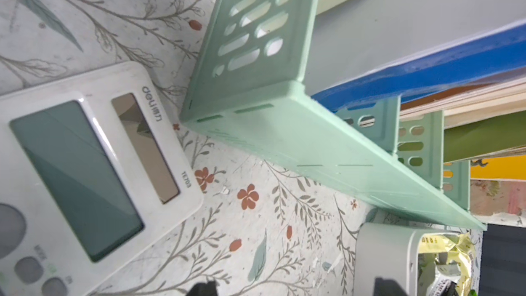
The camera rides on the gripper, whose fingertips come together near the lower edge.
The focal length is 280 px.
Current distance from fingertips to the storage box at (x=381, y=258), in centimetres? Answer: 19.4cm
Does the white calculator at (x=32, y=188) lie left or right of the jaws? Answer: left
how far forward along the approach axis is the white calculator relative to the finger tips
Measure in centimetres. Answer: 2.2cm
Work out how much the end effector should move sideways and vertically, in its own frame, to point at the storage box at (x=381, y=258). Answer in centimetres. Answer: right 8.4cm, down 12.5cm
